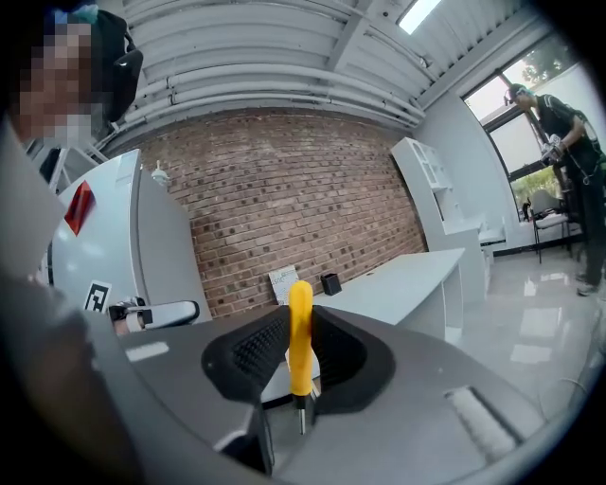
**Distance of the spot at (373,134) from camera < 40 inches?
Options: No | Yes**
No

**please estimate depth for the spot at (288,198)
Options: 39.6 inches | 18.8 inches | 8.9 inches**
39.6 inches

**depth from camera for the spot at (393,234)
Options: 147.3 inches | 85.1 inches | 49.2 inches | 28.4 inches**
49.2 inches

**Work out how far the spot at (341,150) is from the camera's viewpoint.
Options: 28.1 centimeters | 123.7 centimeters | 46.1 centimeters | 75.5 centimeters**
123.7 centimeters

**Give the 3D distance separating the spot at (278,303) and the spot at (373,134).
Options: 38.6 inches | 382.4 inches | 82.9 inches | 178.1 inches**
82.9 inches

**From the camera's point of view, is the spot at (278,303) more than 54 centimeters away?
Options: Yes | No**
Yes

